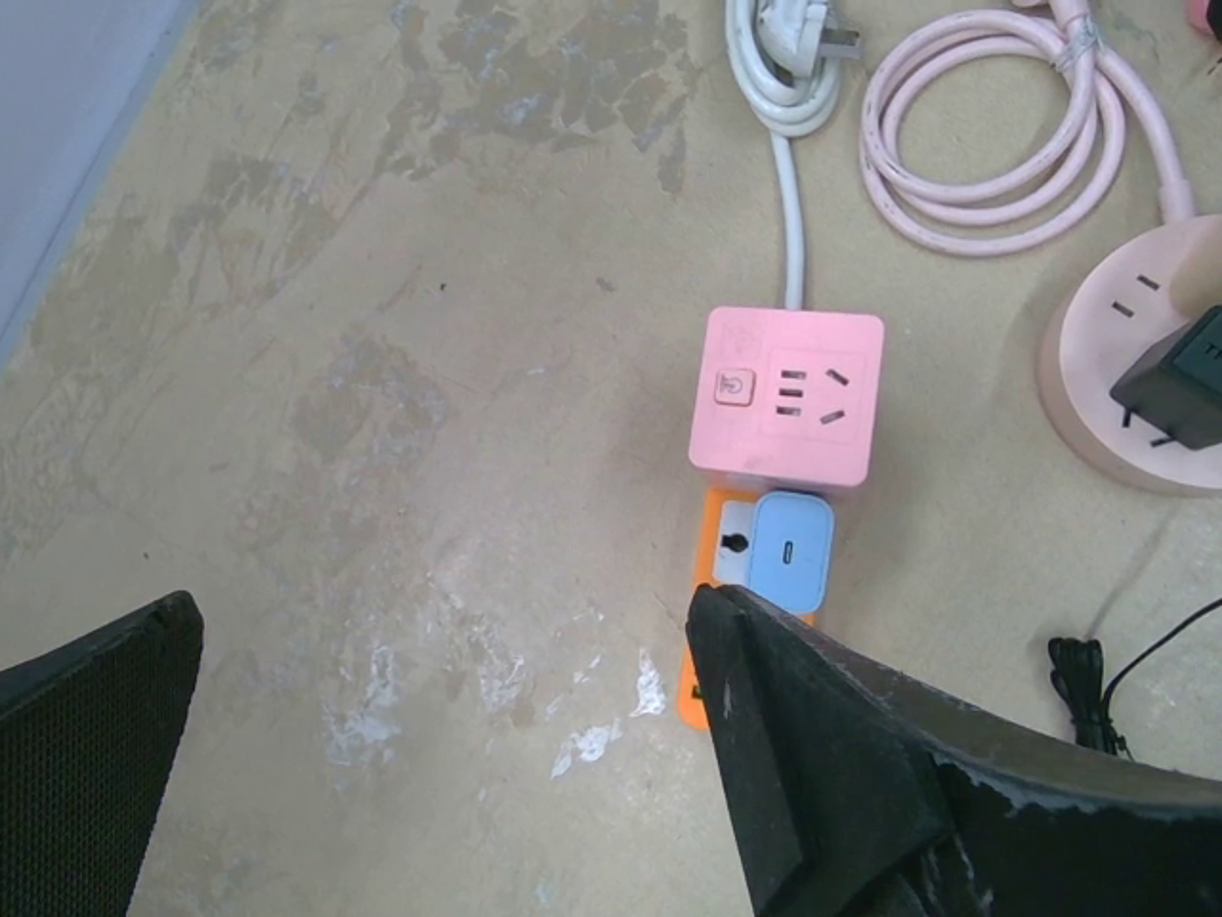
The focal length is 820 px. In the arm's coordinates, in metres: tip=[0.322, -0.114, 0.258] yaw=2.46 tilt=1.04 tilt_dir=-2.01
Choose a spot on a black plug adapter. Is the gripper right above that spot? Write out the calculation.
Black plug adapter: at (1213, 383)
Spot straight below the gripper: (682, 592)
Error right in the picture ≈ 0.177 m
Error up in the picture ≈ 0.065 m
Picture right, in the arm's axes = (cos(yaw), sin(yaw)) = (cos(2.46), sin(2.46)) = (-0.777, 0.630)
Picture up, in the arm's axes = (-sin(yaw), cos(yaw)) = (-0.630, -0.777)
Move = error right · picture right + error up · picture up = 0.177 · (-0.777, 0.630) + 0.065 · (-0.630, -0.777) = (-0.178, 0.061) m
New position = tip + move = (0.322, -0.114) + (-0.178, 0.061) = (0.144, -0.053) m
Length of the move = √((-0.178)² + 0.061²) = 0.188 m
Lined up (within 0.02 m)? 0.188 ≥ 0.02, so no
